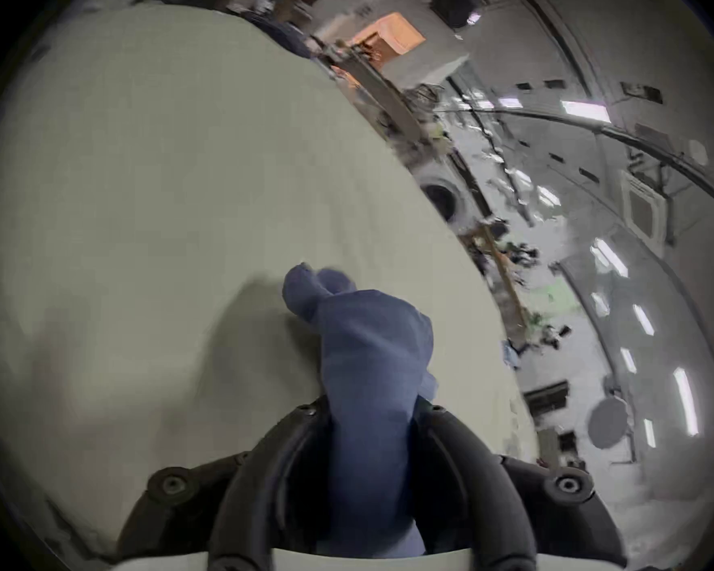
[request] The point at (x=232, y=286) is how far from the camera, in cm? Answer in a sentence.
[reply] From the lens, the point at (x=232, y=286) is about 16cm away.
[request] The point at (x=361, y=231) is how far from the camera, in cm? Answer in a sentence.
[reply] From the lens, the point at (x=361, y=231) is about 34cm away.
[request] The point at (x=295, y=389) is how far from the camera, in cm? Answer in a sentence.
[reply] From the lens, the point at (x=295, y=389) is about 17cm away.
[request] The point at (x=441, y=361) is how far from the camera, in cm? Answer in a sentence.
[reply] From the lens, the point at (x=441, y=361) is about 39cm away.
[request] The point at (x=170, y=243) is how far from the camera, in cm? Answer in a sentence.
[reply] From the lens, the point at (x=170, y=243) is about 13cm away.
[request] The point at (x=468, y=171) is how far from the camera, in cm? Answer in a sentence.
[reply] From the lens, the point at (x=468, y=171) is about 130cm away.
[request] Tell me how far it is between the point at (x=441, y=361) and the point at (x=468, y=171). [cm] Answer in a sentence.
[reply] A string stretched from the point at (x=441, y=361) to the point at (x=468, y=171) would measure 141cm.
